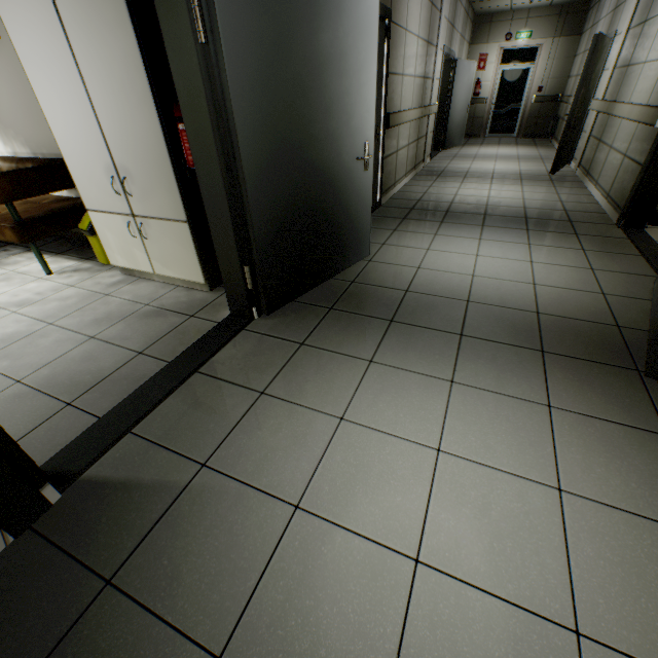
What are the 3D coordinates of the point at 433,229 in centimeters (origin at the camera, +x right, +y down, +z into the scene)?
(130, -124, 411)

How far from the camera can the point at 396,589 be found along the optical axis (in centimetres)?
114

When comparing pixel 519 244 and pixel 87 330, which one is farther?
pixel 519 244

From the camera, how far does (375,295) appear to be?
281cm

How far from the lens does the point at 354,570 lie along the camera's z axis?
1.19 metres

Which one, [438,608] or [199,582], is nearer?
[438,608]

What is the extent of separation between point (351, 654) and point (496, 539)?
0.65m

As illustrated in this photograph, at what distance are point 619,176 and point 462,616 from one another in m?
5.50

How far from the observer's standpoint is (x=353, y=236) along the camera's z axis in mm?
3092

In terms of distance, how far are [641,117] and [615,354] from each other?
148 inches

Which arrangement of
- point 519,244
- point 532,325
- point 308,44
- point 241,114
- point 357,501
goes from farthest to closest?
point 519,244 → point 532,325 → point 308,44 → point 241,114 → point 357,501

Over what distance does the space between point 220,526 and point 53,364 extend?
1.75m

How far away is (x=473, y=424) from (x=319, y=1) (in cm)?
259

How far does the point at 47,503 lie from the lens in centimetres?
140

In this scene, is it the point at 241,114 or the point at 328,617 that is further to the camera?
the point at 241,114

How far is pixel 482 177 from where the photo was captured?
21.2 ft

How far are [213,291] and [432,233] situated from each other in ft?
8.66

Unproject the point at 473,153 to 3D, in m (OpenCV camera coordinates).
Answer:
(3.92, -4.75, 8.92)

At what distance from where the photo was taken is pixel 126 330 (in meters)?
2.51

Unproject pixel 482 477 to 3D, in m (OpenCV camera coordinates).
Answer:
(0.68, 0.66, 1.46)

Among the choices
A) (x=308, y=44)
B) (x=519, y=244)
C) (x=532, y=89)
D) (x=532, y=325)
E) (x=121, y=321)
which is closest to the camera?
(x=308, y=44)

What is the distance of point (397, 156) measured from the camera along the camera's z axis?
542cm

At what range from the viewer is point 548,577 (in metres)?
1.15
